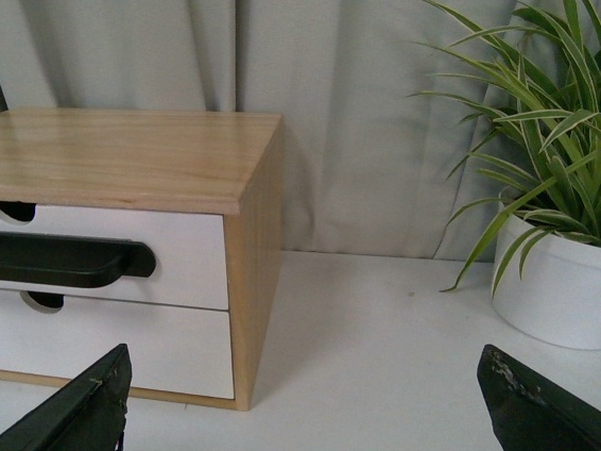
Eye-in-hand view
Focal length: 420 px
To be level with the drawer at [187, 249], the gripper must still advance 186 millimeters.
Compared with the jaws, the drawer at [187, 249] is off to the left.
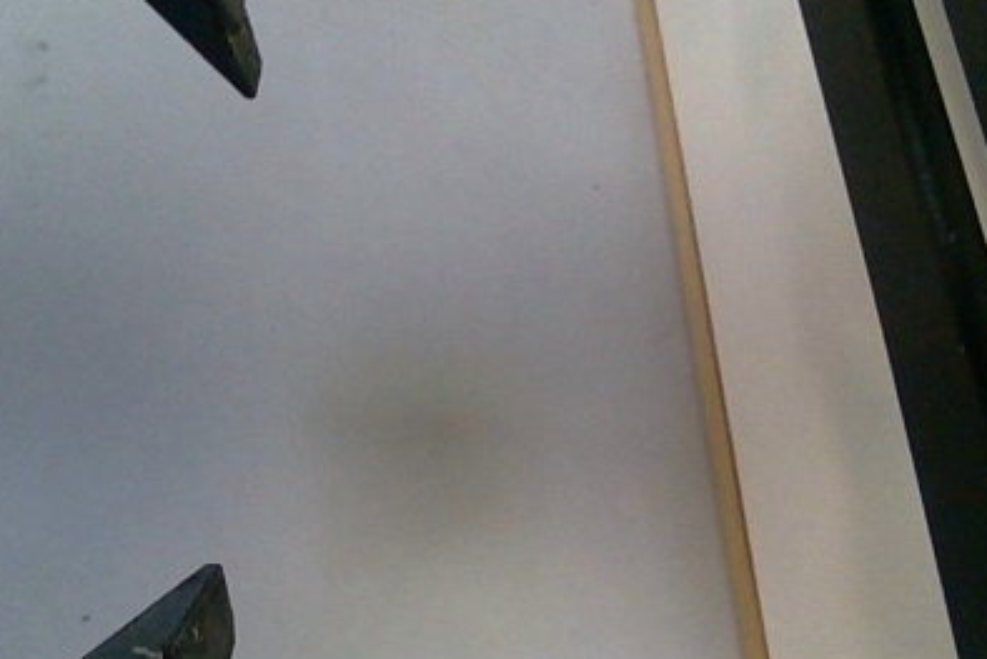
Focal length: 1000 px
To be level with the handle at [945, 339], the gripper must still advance 13 millimeters.
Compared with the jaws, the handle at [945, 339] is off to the right.
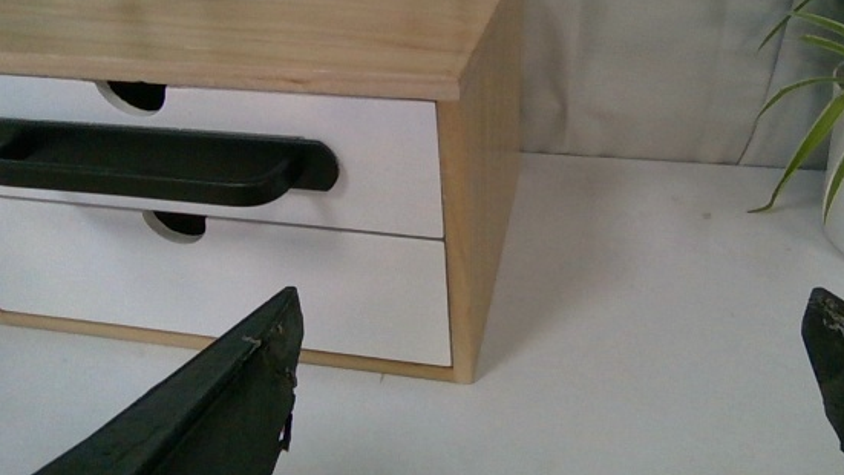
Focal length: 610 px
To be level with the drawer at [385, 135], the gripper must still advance 186 millimeters.
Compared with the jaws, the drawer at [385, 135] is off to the left.
